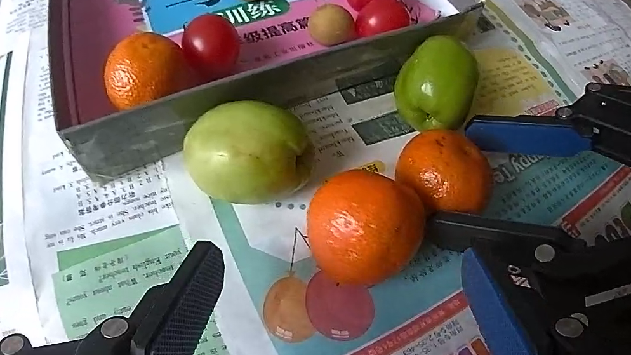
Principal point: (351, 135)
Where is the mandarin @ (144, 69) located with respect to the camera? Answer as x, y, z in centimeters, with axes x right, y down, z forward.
(-8.1, -3.0, 14.1)

